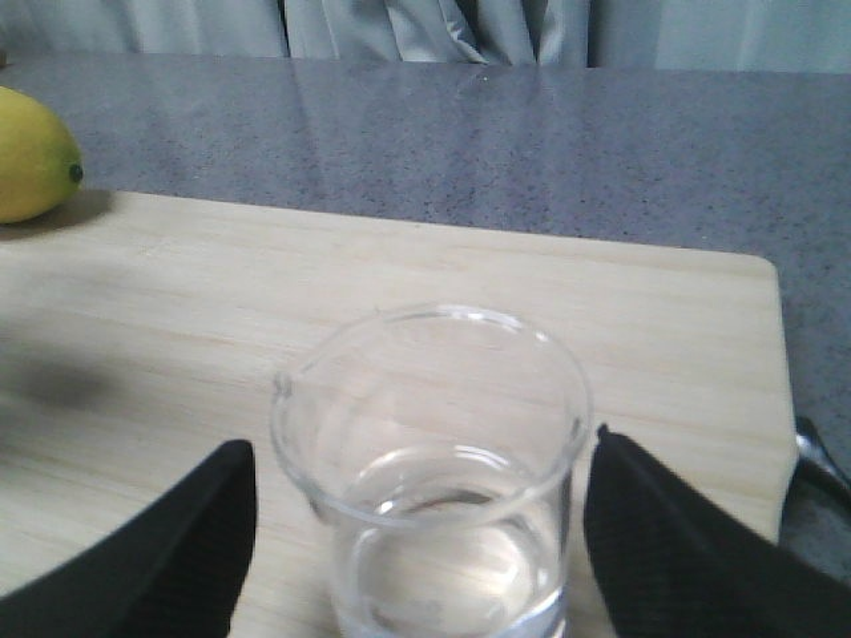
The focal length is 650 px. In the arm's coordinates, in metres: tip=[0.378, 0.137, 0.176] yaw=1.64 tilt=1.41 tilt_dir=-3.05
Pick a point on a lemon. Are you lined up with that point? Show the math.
Lemon: at (40, 153)
Where the gripper would land if it went straight down: (434, 486)
Gap right in the image ~ -0.167 m
Gap up in the image ~ 0.198 m
Image right, in the arm's axes = (cos(yaw), sin(yaw)) = (cos(1.64), sin(1.64)) = (-0.069, 0.998)
Image up, in the arm's axes = (-sin(yaw), cos(yaw)) = (-0.998, -0.069)
Move = gap right * image right + gap up * image up = -0.167 * (-0.069, 0.998) + 0.198 * (-0.998, -0.069) = (-0.186, -0.180) m
Target = tip + move = (0.378, 0.137) + (-0.186, -0.180) = (0.192, -0.043) m
Distance to move = sqrt((-0.186)**2 + (-0.180)**2) = 0.259 m
Lined up (within 0.02 m)? 0.259 >= 0.02, so no
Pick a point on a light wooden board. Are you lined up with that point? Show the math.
Light wooden board: at (154, 313)
Where the gripper would land if it went straight down: (434, 486)
Gap right in the image ~ -0.103 m
Gap up in the image ~ 0.120 m
Image right, in the arm's axes = (cos(yaw), sin(yaw)) = (cos(1.64), sin(1.64)) = (-0.069, 0.998)
Image up, in the arm's axes = (-sin(yaw), cos(yaw)) = (-0.998, -0.069)
Move = gap right * image right + gap up * image up = -0.103 * (-0.069, 0.998) + 0.120 * (-0.998, -0.069) = (-0.113, -0.111) m
Target = tip + move = (0.378, 0.137) + (-0.113, -0.111) = (0.265, 0.026) m
Distance to move = sqrt((-0.113)**2 + (-0.111)**2) = 0.158 m
Lined up (within 0.02 m)? 0.158 >= 0.02, so no
